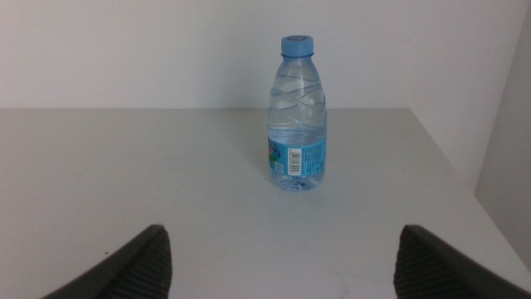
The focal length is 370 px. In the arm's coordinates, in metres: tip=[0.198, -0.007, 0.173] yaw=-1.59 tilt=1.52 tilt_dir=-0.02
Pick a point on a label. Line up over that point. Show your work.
Label: pixel (295, 161)
Spot straight below the gripper: below the image
Offset right in the image ≈ 0.021 m
Offset up in the image ≈ 0.254 m
Image right, in the arm's axes = (cos(yaw), sin(yaw)) = (cos(-1.59), sin(-1.59)) = (-0.019, -1.000)
Image up, in the arm's axes = (-sin(yaw), cos(yaw)) = (1.000, -0.019)
Move = offset right × image right + offset up × image up = 0.021 × (-0.019, -1.000) + 0.254 × (1.000, -0.019) = (0.254, -0.026) m
New position = tip + move = (0.198, -0.007) + (0.254, -0.026) = (0.452, -0.033) m
Length of the move = √(0.254² + (-0.026)²) = 0.255 m
Lined up before moving (within 0.02 m)? 0.255 ≥ 0.02, so no
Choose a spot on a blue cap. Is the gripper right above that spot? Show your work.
Blue cap: pixel (297, 44)
Spot straight below the gripper: below the image
Offset right in the image ≈ 0.025 m
Offset up in the image ≈ 0.261 m
Image right, in the arm's axes = (cos(yaw), sin(yaw)) = (cos(-1.59), sin(-1.59)) = (-0.019, -1.000)
Image up, in the arm's axes = (-sin(yaw), cos(yaw)) = (1.000, -0.019)
Move = offset right × image right + offset up × image up = 0.025 × (-0.019, -1.000) + 0.261 × (1.000, -0.019) = (0.261, -0.030) m
New position = tip + move = (0.198, -0.007) + (0.261, -0.030) = (0.459, -0.037) m
Length of the move = √(0.261² + (-0.030)²) = 0.263 m
Lined up (within 0.02 m)? 0.263 ≥ 0.02, so no
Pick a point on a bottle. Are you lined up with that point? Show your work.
Bottle: pixel (297, 106)
Spot straight below the gripper: below the image
Offset right in the image ≈ 0.024 m
Offset up in the image ≈ 0.255 m
Image right, in the arm's axes = (cos(yaw), sin(yaw)) = (cos(-1.59), sin(-1.59)) = (-0.019, -1.000)
Image up, in the arm's axes = (-sin(yaw), cos(yaw)) = (1.000, -0.019)
Move = offset right × image right + offset up × image up = 0.024 × (-0.019, -1.000) + 0.255 × (1.000, -0.019) = (0.255, -0.029) m
New position = tip + move = (0.198, -0.007) + (0.255, -0.029) = (0.453, -0.036) m
Length of the move = √(0.255² + (-0.029)²) = 0.257 m
Lined up (within 0.02 m)? 0.257 ≥ 0.02, so no
